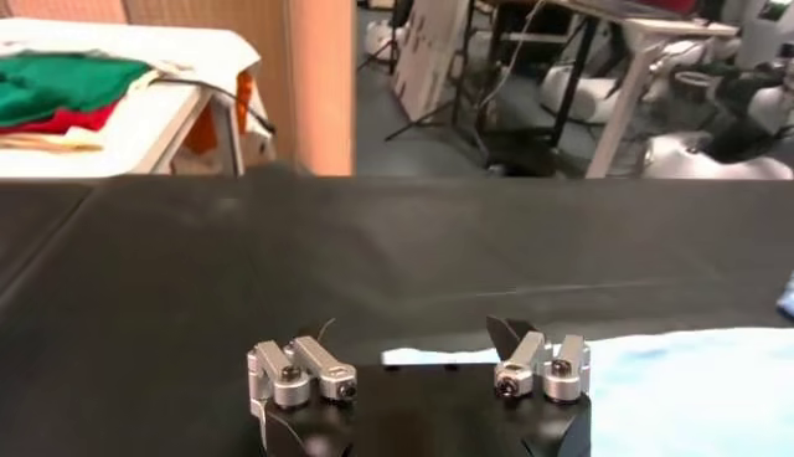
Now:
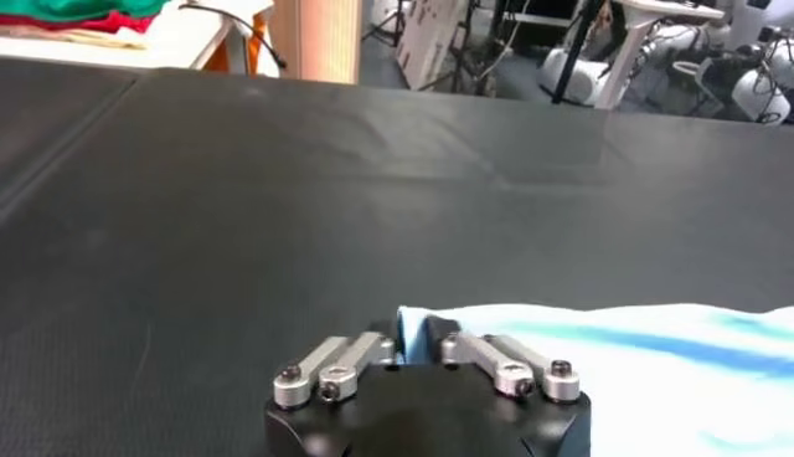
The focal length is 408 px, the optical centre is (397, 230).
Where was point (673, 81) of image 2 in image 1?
[677, 92]
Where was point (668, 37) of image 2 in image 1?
[675, 54]
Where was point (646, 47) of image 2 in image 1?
[653, 65]
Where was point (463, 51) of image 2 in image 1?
[462, 79]
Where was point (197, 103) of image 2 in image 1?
[154, 229]
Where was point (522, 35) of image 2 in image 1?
[522, 55]
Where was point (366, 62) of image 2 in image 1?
[363, 94]
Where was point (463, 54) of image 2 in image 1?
[462, 81]
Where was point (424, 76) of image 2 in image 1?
[423, 106]
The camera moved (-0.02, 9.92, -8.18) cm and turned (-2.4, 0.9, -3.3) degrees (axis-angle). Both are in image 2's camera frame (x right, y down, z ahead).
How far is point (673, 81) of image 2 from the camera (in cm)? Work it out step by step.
Same point in image 1: (677, 92)
Lens distortion: small
Without the rotation = (677, 92) rotated by (2.4, -0.9, 3.3) degrees = (680, 91)
Shift in y = 91 - 81 = 10 px
Pixels from centre = 91 - 230 = -139 px
Depth = (focal length * move down - pixels from centre * move ahead) / shift = (408 * 9.92 - (-139) * (-8.18)) / 10 = (4047.36 - 1137.02) / 10 = 2910.34 / 10 = 291.0 cm
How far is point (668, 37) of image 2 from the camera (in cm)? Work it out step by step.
Same point in image 1: (675, 54)
Lens distortion: small
Without the rotation = (675, 54) rotated by (2.4, -0.9, 3.3) degrees = (681, 52)
Shift in y = 52 - 37 = 15 px
Pixels from centre = 52 - 230 = -178 px
Depth = (focal length * move down - pixels from centre * move ahead) / shift = (408 * 9.92 - (-178) * (-8.18)) / 15 = (4047.36 - 1456.04) / 15 = 2591.32 / 15 = 172.8 cm
